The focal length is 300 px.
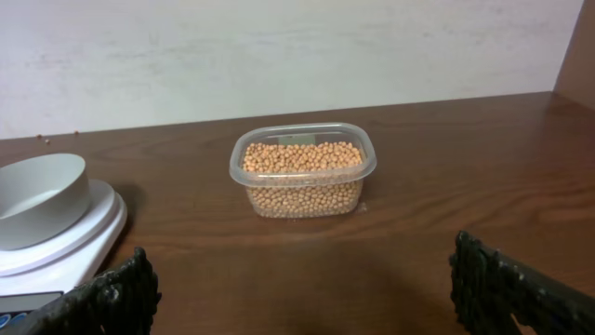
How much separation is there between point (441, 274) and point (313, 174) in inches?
5.85

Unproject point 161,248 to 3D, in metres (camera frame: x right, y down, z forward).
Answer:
(-0.145, 0.091, 0.328)

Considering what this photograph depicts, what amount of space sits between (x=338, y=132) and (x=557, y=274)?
255mm

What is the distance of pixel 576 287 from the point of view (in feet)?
0.83

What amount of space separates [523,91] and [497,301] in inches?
27.82

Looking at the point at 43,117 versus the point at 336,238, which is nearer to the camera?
the point at 336,238

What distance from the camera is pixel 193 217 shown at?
368 mm

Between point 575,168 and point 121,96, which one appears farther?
point 121,96

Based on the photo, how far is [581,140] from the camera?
0.45 meters

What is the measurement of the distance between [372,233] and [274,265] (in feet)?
0.36

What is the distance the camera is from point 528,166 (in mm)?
402

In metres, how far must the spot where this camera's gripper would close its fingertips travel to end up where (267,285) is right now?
0.20

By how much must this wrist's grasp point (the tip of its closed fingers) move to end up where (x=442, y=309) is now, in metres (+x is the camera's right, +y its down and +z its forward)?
(0.122, 0.083, 0.151)

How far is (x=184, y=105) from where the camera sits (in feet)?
1.95

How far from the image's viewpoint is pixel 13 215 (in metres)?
0.26

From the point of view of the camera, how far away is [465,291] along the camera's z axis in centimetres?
8.0

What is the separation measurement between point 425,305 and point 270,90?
1.487 feet

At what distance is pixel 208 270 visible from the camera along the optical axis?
0.979 feet

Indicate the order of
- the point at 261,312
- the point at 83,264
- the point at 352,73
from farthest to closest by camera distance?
1. the point at 352,73
2. the point at 83,264
3. the point at 261,312

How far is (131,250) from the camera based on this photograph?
0.33 metres

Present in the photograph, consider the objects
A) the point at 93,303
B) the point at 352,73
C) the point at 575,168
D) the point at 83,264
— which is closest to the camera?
the point at 93,303

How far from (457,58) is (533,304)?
0.61 meters

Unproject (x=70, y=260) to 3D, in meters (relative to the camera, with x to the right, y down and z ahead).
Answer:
(-0.219, 0.092, 0.292)

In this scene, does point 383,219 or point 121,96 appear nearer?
point 383,219

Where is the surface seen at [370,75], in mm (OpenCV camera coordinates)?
(145, -172, 577)

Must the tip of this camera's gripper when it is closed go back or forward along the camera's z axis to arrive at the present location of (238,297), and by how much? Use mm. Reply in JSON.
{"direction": "forward", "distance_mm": 176}

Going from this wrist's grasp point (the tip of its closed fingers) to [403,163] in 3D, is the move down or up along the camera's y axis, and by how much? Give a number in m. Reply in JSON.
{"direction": "up", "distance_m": 0.038}
